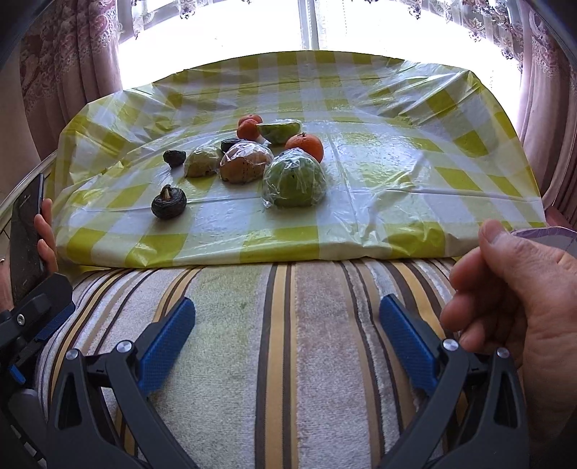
Input: To centre the yellow-checked plastic cloth at (425, 158), which direction would be productive to pan, right or left?
Output: right
Input: Moving the yellow-checked plastic cloth at (425, 158) away from the photo's centre by pushing: which side is the pusher on, left or right?
Output: left
